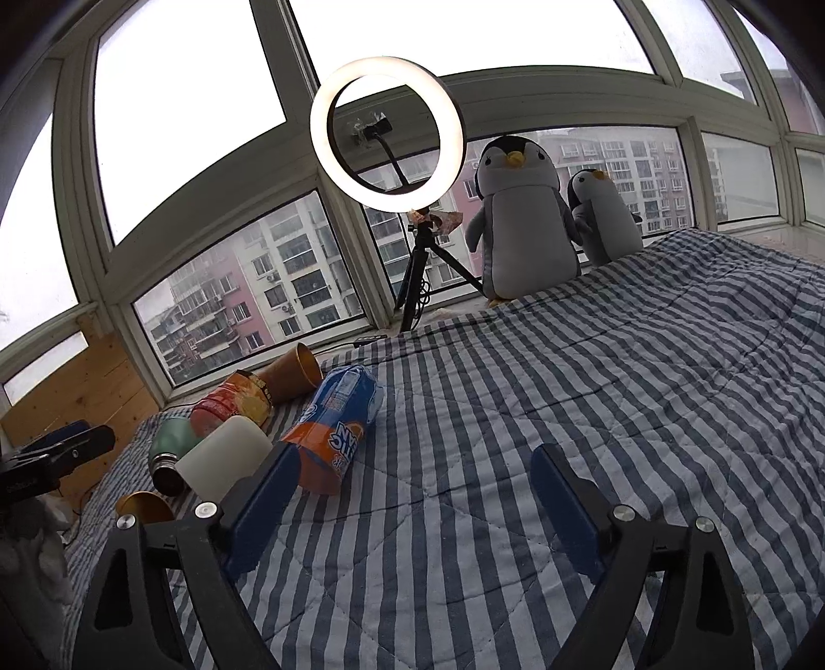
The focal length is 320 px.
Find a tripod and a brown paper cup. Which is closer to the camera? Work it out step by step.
Tripod: pixel (425, 240), depth ~ 47.7 cm
Brown paper cup: pixel (290, 375), depth ~ 40.3 cm
Depths: 40.3 < 47.7
Closer: brown paper cup
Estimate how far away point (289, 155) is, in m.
0.458
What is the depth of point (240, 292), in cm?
63.5
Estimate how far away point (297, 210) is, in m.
0.560
